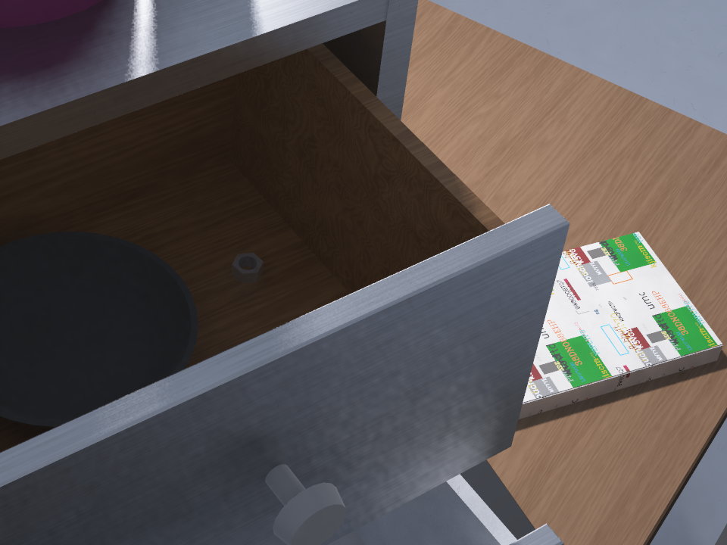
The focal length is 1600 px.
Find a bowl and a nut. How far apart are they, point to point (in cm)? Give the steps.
Bowl: pixel (86, 325), depth ≈ 71.4 cm
Nut: pixel (247, 262), depth ≈ 75.1 cm
Offset in the image plane ≈ 7.4 cm
Depth offset = 75.1 - 71.4 = 3.7 cm
Straight-line distance = √(offset in the image plane² + depth offset²) = √(7.4² + 3.7²) = 8.3 cm
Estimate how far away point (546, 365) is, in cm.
135.6
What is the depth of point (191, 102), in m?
0.76
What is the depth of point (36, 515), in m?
0.51
